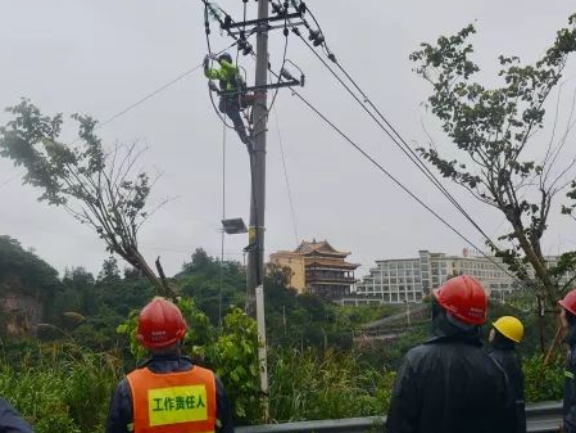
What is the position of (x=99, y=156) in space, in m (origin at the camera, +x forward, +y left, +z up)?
(12.16, 3.31, 1.06)

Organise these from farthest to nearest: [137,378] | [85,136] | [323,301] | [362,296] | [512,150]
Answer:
[362,296] → [323,301] → [85,136] → [512,150] → [137,378]

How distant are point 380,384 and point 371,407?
481mm

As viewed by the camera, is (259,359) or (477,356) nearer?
(477,356)

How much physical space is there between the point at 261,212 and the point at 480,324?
4.68 meters

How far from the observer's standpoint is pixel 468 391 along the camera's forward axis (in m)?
3.35

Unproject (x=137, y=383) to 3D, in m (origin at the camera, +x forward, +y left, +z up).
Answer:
(3.33, 0.72, -0.79)

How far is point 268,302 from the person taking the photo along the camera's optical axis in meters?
15.0

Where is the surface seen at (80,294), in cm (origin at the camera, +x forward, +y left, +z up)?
(2953, 883, -332)

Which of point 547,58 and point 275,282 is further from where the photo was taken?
point 275,282

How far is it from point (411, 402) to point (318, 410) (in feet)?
11.1

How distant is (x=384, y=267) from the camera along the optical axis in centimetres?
2601

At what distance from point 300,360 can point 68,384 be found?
2.51m

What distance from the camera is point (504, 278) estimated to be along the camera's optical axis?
10.8 metres

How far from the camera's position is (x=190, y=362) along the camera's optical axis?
3.52 m

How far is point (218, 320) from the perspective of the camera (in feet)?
23.0

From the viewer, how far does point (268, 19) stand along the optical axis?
9227 mm

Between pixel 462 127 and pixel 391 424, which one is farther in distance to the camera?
pixel 462 127

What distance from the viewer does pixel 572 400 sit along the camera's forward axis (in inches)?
182

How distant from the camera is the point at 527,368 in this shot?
720cm

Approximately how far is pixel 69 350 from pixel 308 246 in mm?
19240

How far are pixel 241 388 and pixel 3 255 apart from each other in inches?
1451

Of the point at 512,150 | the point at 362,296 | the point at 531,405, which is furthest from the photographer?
the point at 362,296
